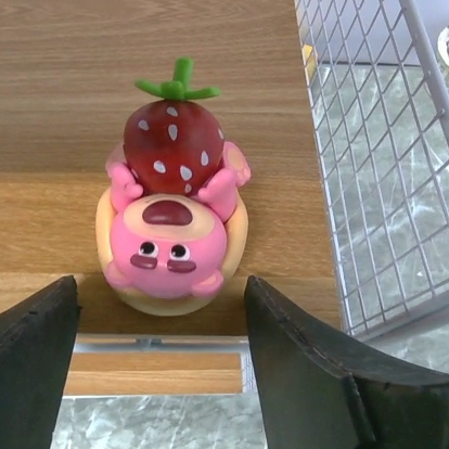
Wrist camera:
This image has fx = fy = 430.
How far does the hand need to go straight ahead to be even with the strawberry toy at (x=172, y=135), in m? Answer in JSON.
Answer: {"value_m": 0.016}
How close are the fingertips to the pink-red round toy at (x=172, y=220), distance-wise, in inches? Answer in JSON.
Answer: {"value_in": 1.3}
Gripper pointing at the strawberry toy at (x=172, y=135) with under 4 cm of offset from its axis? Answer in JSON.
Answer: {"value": false}
